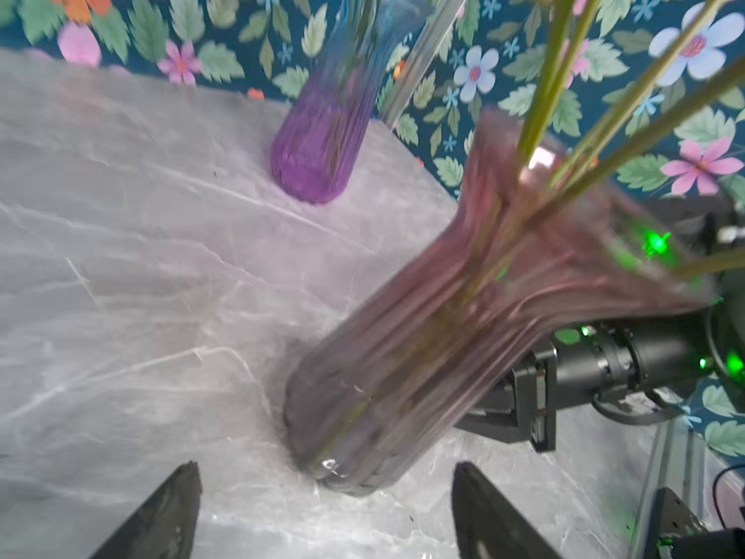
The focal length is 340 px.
Operator: In a camera frame with z pointing forward, is the z-offset from the purple vase at (316, 144) to the mauve vase at (421, 351) positive or negative?
Robot: negative
Operator: Towing the purple vase at (316, 144) and the mauve vase at (421, 351) away from the lens together, is the purple vase at (316, 144) the trailing one?
Robot: no
Operator: If the camera image were accidentally flipped horizontally once, which side of the gripper would the mauve vase at (421, 351) be on, left or right?
Robot: left
